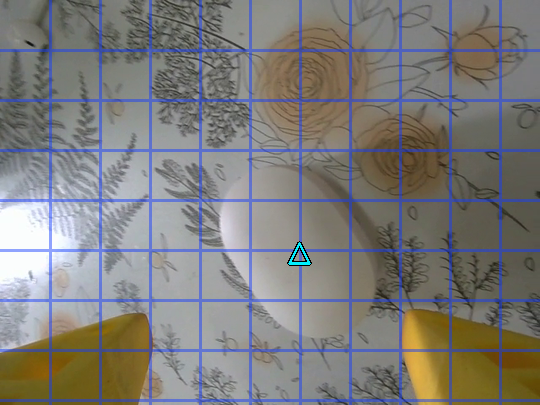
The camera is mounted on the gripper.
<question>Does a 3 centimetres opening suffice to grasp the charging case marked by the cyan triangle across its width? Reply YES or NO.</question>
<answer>NO</answer>
